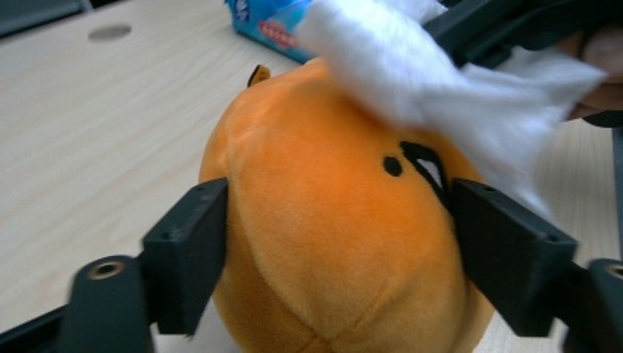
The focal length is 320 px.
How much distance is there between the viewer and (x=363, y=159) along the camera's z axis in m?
0.090

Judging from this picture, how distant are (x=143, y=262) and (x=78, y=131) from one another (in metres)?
0.251

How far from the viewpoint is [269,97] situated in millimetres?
90

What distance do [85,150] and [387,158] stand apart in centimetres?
24.3

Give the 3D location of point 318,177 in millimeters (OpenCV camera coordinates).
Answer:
(2, 0, 81)

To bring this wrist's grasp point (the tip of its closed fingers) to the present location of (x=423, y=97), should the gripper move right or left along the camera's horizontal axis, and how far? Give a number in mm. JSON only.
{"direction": "right", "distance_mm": 21}

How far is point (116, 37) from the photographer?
0.379 metres

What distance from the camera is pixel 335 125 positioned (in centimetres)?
8.7

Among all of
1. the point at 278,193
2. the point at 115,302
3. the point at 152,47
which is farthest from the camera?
the point at 152,47

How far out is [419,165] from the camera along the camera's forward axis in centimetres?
9.1

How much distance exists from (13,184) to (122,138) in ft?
0.238

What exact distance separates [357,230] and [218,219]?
0.111ft

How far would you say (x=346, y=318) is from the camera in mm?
70

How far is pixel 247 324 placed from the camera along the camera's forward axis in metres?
0.080

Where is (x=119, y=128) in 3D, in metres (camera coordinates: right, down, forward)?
(-0.155, -0.039, 0.256)

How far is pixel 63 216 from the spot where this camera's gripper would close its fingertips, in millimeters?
183

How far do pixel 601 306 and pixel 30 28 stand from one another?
7.198ft

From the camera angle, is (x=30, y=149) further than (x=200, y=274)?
Yes

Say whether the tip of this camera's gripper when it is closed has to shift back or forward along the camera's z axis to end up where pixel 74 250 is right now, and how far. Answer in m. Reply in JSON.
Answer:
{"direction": "forward", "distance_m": 0.066}

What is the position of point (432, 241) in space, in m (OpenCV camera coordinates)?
(0.031, 0.017, 0.082)

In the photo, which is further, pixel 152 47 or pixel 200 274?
pixel 152 47

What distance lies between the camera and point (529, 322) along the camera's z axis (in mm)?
67

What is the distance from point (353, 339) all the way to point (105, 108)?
0.295 meters

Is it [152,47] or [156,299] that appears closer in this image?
[156,299]

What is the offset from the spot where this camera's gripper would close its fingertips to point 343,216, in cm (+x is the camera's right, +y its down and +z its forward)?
(-0.2, 0.2, -3.9)

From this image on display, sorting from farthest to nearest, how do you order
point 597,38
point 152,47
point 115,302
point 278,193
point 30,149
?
point 152,47 → point 30,149 → point 597,38 → point 278,193 → point 115,302

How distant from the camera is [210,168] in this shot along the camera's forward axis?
0.092 metres
